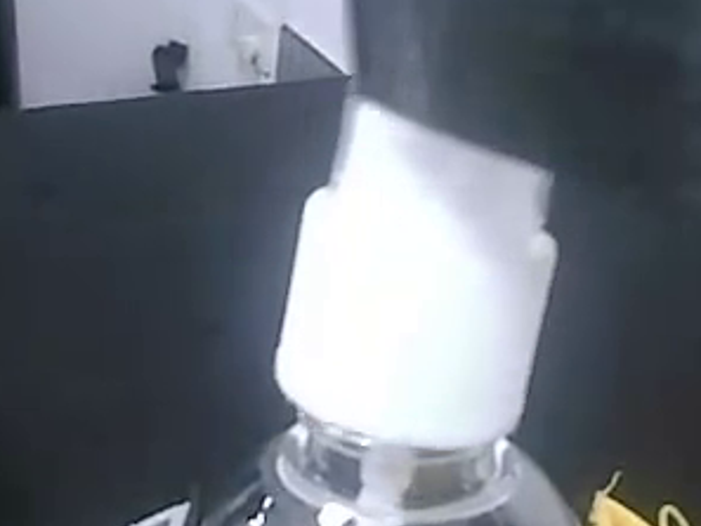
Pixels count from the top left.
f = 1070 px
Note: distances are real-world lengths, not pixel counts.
A straight line from pixel (440, 163) to pixel (220, 246) would be 13.2 in long.
Pixel (348, 324) lies at a distance from pixel (324, 211) of about 0.4 in.
When pixel (348, 324) and pixel (109, 508) are compared by camera distance, the farther is pixel (109, 508).
Taking depth into account, pixel (480, 244) and pixel (109, 508) are 8.8 in apart.
Of pixel (440, 163) and pixel (220, 246), the shallower in depth is pixel (440, 163).
Of the pair pixel (480, 244) and pixel (71, 333), the one farther out is pixel (71, 333).
Measured from the camera, pixel (324, 211) is 4.1 in away.
